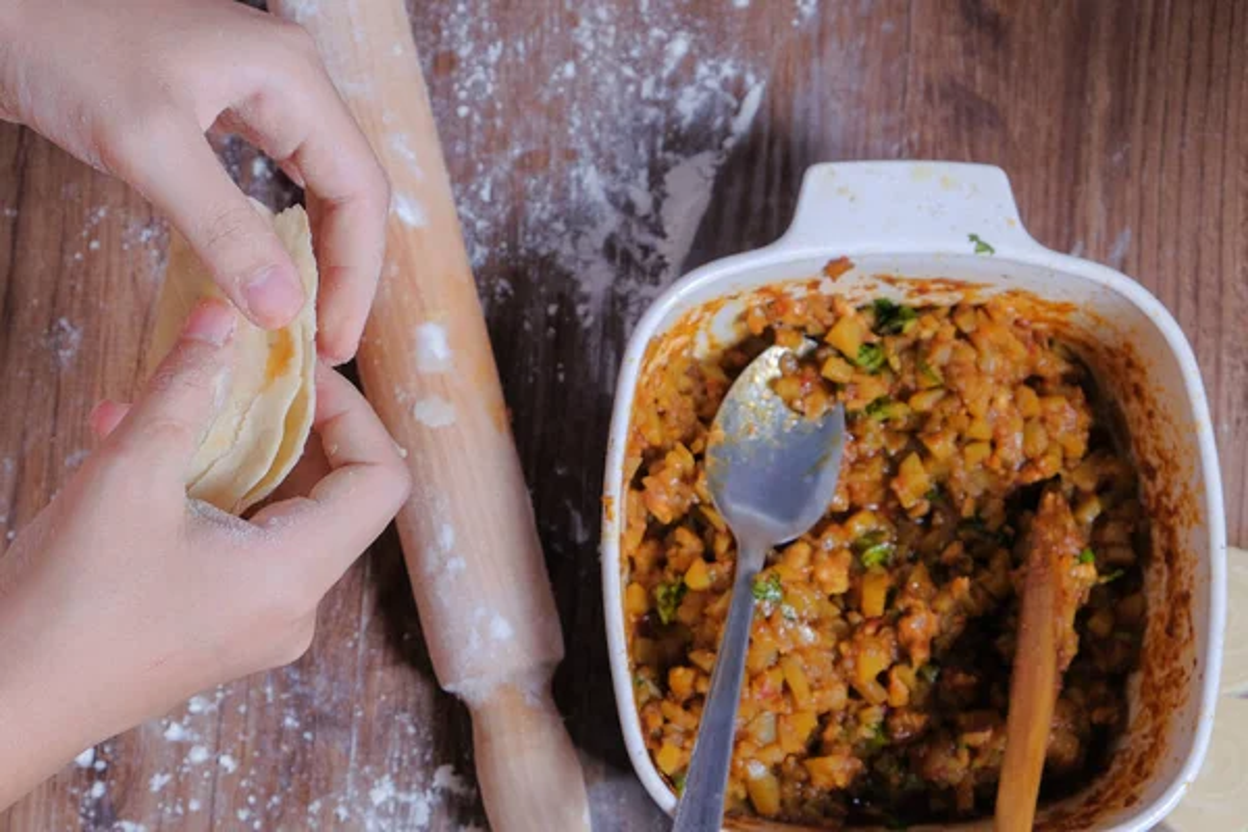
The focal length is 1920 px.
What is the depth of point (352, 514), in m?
0.52
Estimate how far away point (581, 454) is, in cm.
62.5
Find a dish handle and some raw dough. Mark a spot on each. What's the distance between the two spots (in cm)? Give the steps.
Dish handle: at (907, 209), depth ≈ 54.1 cm
Raw dough: at (254, 381), depth ≈ 52.4 cm
Gap in the image plane ≈ 18.7 cm
Depth gap = 54.1 − 52.4 = 1.7 cm
Straight-line distance = √(gap in the image plane² + depth gap²) = √(18.7² + 1.7²) = 18.8 cm
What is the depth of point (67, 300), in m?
0.63
